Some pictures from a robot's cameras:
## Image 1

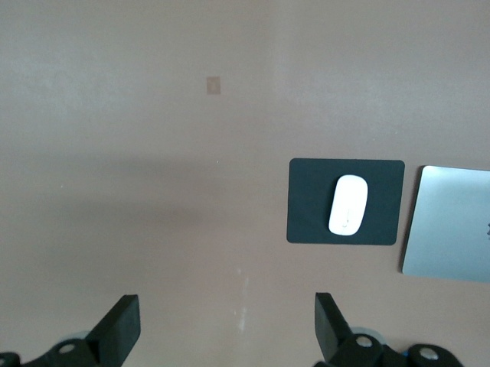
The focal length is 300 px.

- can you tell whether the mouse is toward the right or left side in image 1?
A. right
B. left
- A
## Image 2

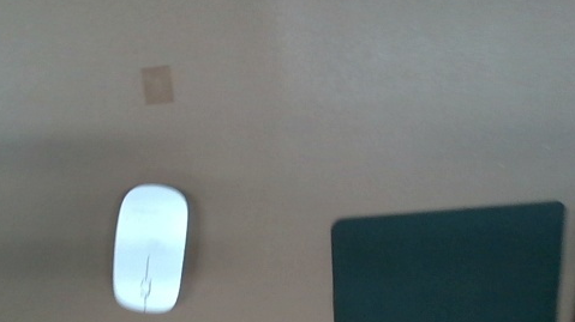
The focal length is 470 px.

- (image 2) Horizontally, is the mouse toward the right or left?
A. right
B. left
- B
